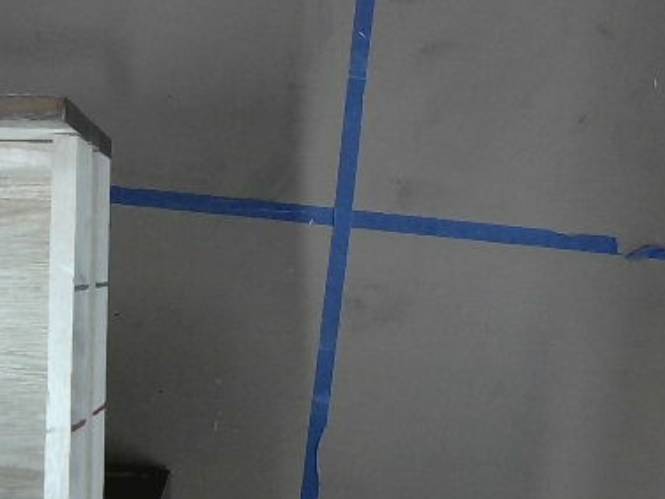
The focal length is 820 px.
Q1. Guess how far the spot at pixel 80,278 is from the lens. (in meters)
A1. Somewhere near 0.304 meters.

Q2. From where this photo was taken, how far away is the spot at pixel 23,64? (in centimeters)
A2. It's 44.2 centimeters away.

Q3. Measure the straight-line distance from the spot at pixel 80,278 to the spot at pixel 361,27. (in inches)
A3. Approximately 8.9 inches.

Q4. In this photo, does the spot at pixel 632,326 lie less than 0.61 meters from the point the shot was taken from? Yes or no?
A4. yes

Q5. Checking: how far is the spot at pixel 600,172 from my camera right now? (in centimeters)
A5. It's 46.7 centimeters away.

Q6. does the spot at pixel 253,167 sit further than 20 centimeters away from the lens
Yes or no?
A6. yes

